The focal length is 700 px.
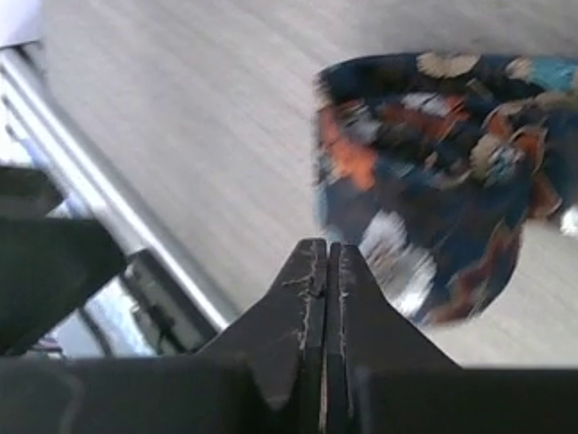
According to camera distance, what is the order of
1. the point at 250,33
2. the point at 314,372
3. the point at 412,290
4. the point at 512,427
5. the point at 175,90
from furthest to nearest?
the point at 175,90, the point at 250,33, the point at 412,290, the point at 314,372, the point at 512,427

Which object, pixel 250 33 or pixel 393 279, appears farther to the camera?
pixel 250 33

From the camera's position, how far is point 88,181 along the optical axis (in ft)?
1.533

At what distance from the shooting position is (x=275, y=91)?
26.2 centimetres

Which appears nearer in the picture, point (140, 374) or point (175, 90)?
point (140, 374)

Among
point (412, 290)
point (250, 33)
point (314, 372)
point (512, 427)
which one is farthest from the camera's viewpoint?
point (250, 33)

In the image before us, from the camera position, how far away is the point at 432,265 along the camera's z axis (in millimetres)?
151

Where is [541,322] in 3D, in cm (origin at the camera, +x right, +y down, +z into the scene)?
(7.3, 3.0, 19.9)

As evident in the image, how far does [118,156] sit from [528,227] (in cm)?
27.9

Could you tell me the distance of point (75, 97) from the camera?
0.433 m

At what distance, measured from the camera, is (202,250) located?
36.8cm

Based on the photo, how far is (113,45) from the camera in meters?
0.363

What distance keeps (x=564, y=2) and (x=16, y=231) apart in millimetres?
130

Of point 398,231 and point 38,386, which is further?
point 398,231

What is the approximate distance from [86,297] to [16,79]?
1.330 feet

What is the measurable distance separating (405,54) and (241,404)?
164 millimetres

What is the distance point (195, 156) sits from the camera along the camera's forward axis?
1.097 feet

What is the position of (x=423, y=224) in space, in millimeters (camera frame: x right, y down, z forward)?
(29, 1, 151)

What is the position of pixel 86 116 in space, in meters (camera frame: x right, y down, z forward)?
(-0.122, -0.061, 0.430)

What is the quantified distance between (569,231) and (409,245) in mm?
43

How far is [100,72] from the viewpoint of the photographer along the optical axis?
38.9 centimetres

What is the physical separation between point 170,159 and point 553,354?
8.66 inches

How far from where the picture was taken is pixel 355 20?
0.213 metres
